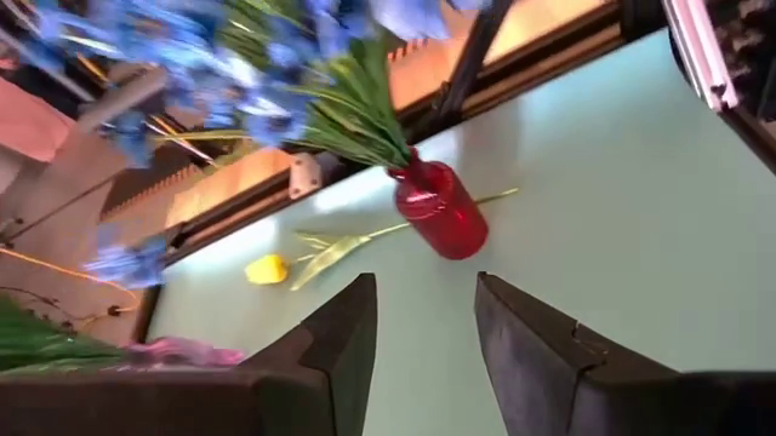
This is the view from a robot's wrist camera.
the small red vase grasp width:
5 cm
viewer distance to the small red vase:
32 cm
